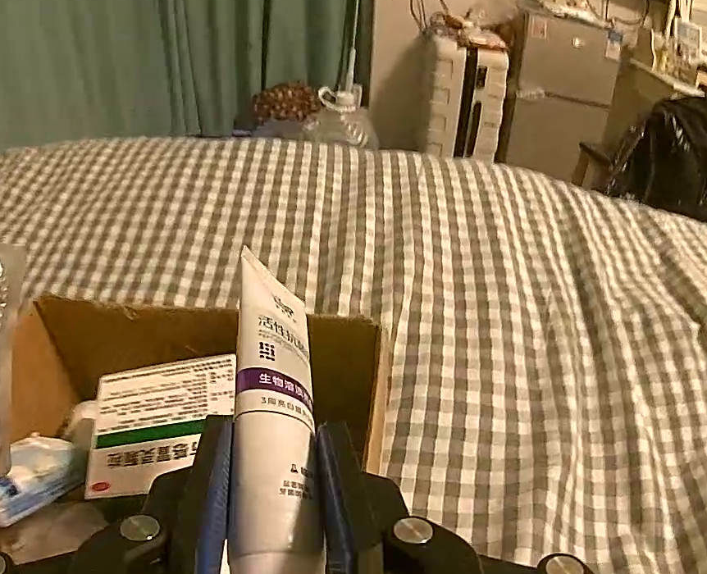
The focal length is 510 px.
Which of the surface at 353,106 or the surface at 510,498 is the shorter distance from the camera?
surface at 510,498
I'm trying to figure out if the surface at 396,560 or the surface at 630,87 is closer to the camera. Which?
surface at 396,560
How far would I have to move to get from the surface at 353,106 to the surface at 262,34 in a straight line (meters)? Digits only.
0.78
Depth to the surface at 262,34, please. (in meters) Digits only.
2.05
